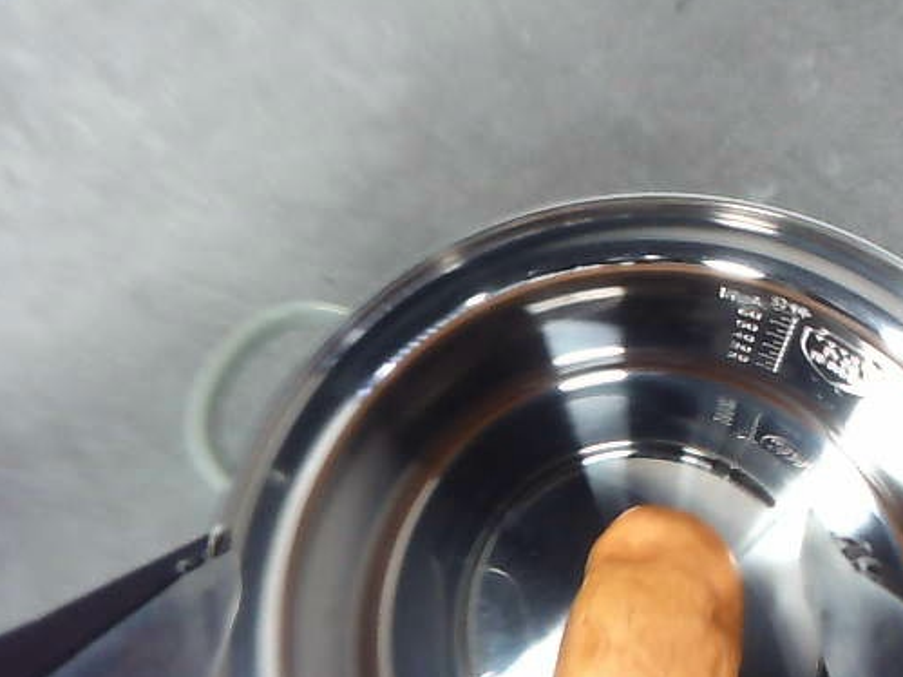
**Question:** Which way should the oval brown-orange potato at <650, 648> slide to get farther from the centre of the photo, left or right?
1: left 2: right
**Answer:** 2: right

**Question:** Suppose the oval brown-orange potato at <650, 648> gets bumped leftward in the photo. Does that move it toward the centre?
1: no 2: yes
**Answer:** 2: yes

